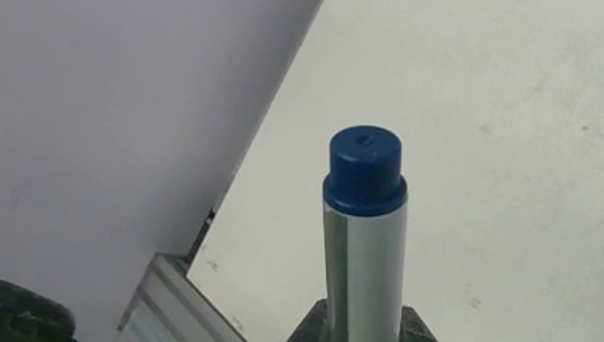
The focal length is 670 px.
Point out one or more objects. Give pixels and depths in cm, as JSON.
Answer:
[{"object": "upright marker", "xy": [363, 235], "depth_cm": 8.4}]

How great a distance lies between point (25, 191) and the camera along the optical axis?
588 millimetres

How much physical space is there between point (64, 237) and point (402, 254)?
583 mm

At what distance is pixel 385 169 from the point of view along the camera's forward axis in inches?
3.22

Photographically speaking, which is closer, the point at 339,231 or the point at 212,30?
the point at 339,231

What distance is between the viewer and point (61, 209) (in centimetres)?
61.3

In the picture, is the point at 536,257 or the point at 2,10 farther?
the point at 2,10

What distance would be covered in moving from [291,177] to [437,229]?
165mm

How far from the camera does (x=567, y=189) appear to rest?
0.40 m

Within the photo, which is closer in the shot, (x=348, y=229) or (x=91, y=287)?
(x=348, y=229)

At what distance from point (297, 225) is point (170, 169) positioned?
0.16m

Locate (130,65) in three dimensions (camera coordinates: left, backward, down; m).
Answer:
(0.143, -0.599, -0.088)

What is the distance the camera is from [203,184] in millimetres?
688

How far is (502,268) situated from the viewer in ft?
1.38

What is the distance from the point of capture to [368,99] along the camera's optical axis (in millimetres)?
548

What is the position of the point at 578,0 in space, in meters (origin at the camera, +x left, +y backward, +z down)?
(-0.184, -0.437, -0.113)

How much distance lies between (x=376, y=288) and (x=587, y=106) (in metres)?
0.37

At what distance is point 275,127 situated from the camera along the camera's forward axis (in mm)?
621
